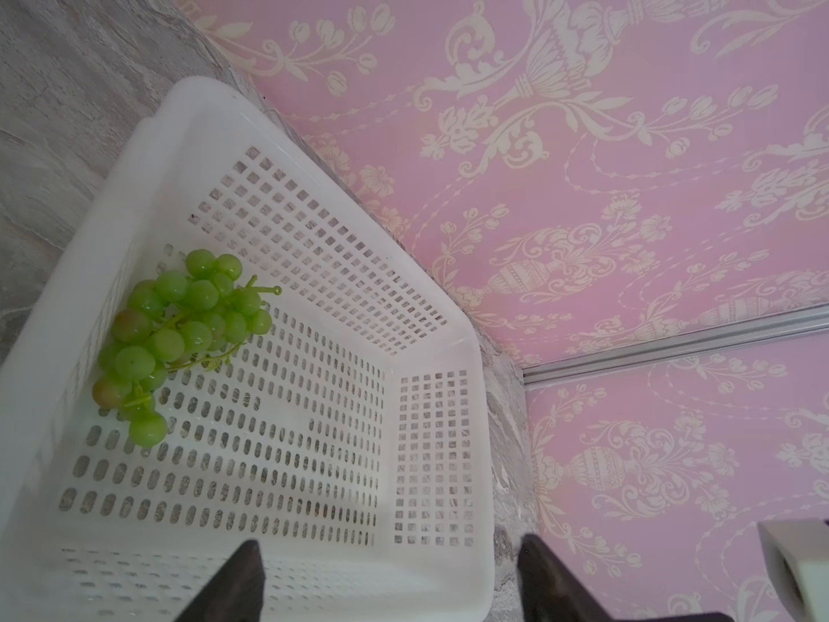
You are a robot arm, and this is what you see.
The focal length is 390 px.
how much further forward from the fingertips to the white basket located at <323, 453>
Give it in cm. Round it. Around 21 cm forward.
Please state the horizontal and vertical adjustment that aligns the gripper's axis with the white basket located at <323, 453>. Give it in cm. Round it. Move 6 cm left and 16 cm down.
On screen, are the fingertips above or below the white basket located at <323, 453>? The fingertips appear below the white basket located at <323, 453> in the image.
